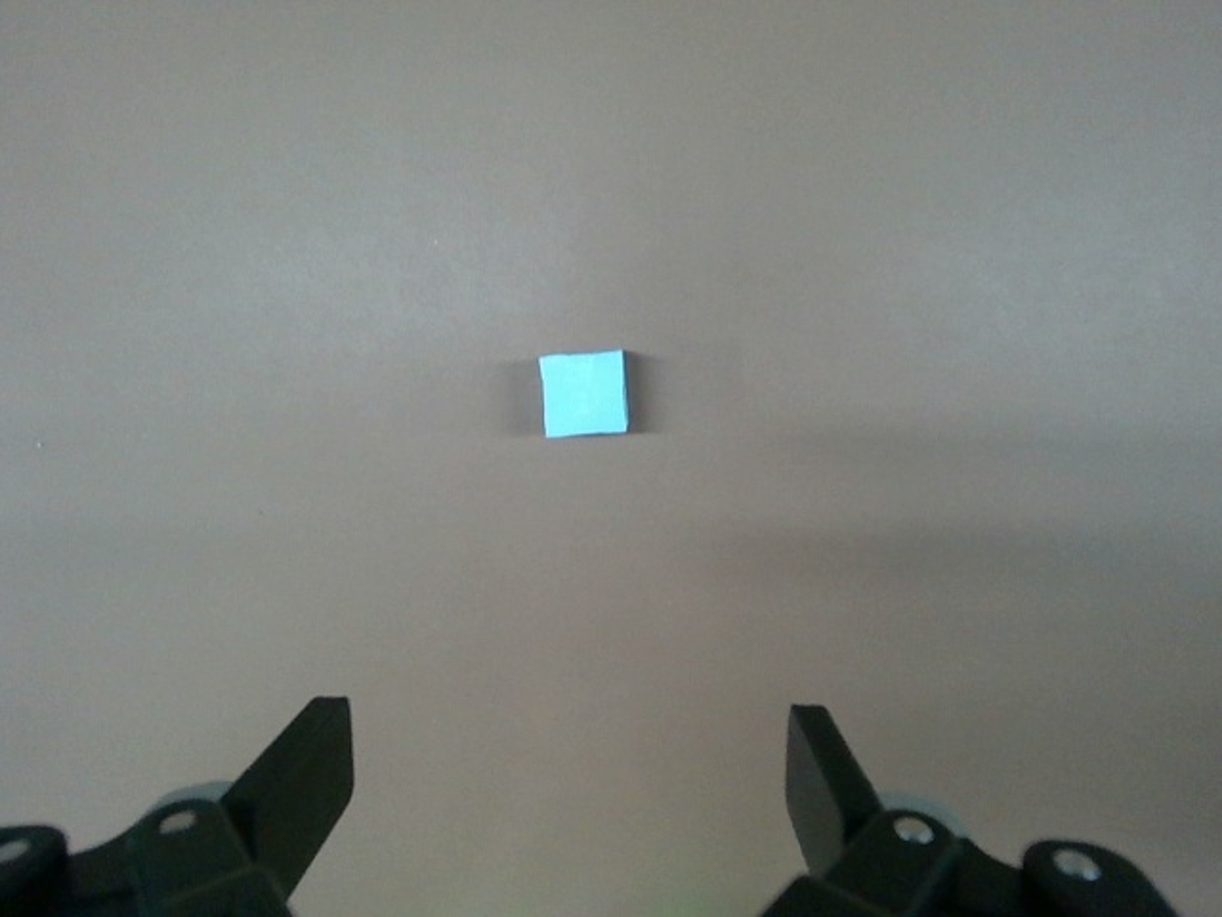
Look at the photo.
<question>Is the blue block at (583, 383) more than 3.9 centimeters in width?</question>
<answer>Yep.</answer>
